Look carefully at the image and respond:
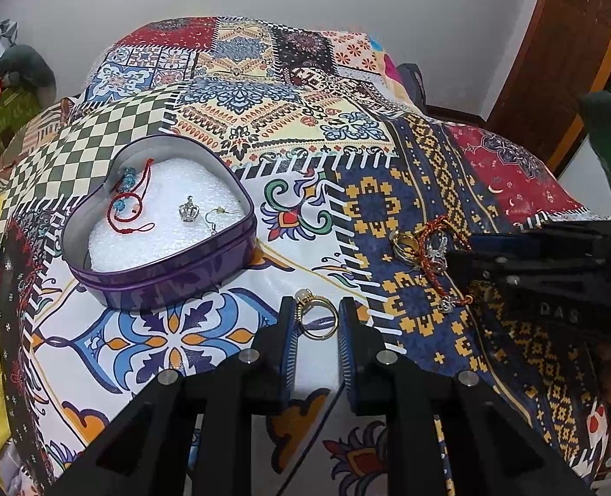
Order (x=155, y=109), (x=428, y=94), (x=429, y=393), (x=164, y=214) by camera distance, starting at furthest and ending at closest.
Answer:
(x=428, y=94), (x=155, y=109), (x=164, y=214), (x=429, y=393)

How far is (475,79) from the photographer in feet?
4.526

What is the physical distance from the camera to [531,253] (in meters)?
0.130

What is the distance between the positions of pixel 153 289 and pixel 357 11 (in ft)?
5.087

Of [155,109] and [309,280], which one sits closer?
[309,280]

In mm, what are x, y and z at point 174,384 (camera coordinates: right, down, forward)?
(-40, 41, 66)

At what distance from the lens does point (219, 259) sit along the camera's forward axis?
118 millimetres

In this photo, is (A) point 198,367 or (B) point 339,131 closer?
(A) point 198,367

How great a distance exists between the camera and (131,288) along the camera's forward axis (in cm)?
9.6

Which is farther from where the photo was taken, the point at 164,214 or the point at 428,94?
the point at 428,94

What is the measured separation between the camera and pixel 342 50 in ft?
1.733

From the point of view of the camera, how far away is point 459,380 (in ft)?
0.206

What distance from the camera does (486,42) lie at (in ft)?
3.606

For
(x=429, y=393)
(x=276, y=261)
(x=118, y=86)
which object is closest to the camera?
(x=429, y=393)

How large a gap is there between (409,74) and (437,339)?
5.136 ft

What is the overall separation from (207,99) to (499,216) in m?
0.263

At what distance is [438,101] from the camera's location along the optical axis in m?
1.556

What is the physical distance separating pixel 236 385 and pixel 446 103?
213.7 centimetres

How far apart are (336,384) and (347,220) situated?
101 millimetres

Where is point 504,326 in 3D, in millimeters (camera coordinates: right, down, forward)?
(127, 52, 131)

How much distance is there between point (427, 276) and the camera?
155 mm

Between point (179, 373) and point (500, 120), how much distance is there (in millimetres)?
2305

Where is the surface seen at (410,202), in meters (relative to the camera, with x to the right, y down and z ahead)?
(0.076, -0.033, 0.182)
